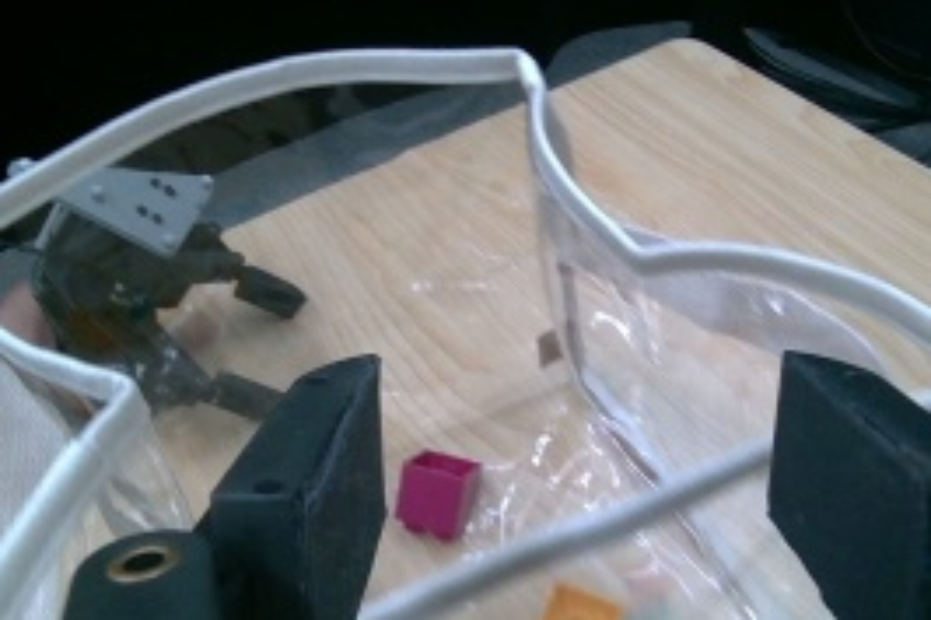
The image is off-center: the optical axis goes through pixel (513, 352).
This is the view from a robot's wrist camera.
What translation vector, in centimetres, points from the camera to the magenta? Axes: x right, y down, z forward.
(-3.3, 6.8, 35.7)
